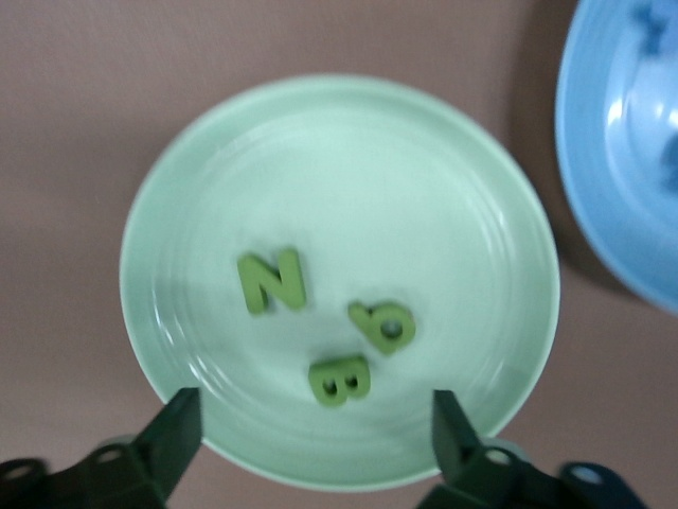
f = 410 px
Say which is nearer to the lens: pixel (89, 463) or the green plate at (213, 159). pixel (89, 463)
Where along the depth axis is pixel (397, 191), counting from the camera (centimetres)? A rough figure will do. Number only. 19
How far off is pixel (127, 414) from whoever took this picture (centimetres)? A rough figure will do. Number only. 24
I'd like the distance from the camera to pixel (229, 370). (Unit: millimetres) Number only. 220
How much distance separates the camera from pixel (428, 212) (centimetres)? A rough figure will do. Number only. 19
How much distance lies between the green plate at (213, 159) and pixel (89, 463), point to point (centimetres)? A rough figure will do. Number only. 13
